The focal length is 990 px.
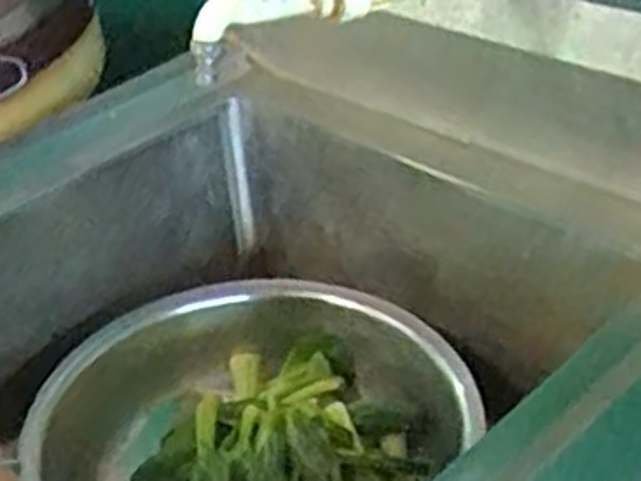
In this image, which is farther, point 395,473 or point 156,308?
point 156,308

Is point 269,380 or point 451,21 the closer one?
point 451,21

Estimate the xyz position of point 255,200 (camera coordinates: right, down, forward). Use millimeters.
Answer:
(-61, -38, 933)

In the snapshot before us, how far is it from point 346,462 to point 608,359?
0.932 feet

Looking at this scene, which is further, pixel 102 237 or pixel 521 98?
pixel 102 237

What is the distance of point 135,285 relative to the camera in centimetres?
90.6

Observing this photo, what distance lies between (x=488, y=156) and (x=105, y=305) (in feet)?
1.19

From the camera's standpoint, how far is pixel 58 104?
889mm

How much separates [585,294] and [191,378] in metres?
0.33

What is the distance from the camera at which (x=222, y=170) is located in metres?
0.91

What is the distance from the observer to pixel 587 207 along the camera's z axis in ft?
2.48

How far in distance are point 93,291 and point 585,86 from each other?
451 millimetres

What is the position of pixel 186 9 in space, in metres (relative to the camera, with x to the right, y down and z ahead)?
(-0.169, -0.288, 1.244)

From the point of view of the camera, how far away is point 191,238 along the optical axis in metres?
0.93

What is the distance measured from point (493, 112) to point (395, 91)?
0.10 m

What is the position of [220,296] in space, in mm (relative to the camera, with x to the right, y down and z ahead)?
(-90, 50, 886)

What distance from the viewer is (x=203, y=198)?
0.92 meters

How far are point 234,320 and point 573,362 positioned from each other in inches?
14.47

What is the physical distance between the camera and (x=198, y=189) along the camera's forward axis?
2.981 ft

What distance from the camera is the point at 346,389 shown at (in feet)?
2.81

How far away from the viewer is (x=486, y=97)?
2.549 ft
